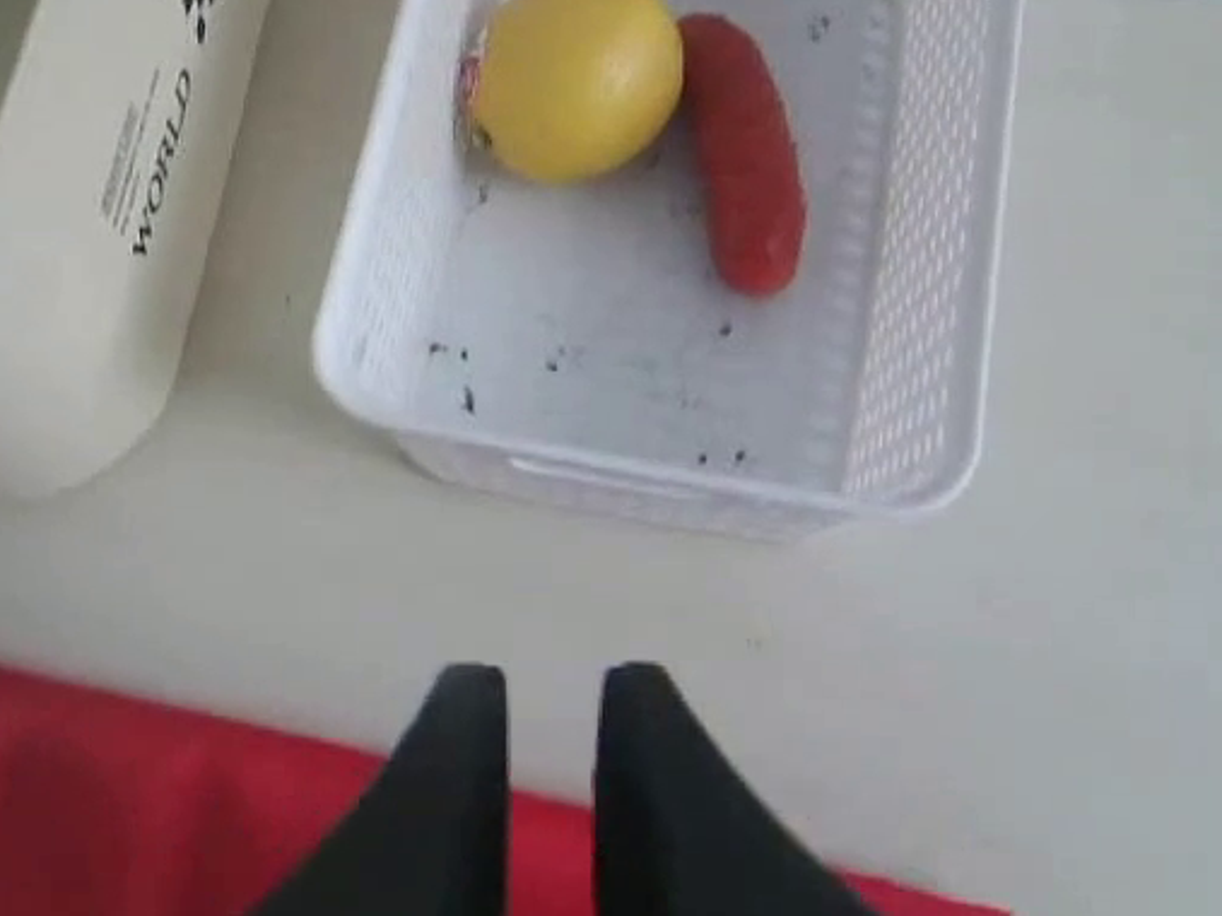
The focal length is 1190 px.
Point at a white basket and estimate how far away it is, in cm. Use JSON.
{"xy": [673, 206], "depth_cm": 36.2}
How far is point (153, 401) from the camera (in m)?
0.336
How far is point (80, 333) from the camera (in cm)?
27.8
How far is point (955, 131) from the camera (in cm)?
30.2
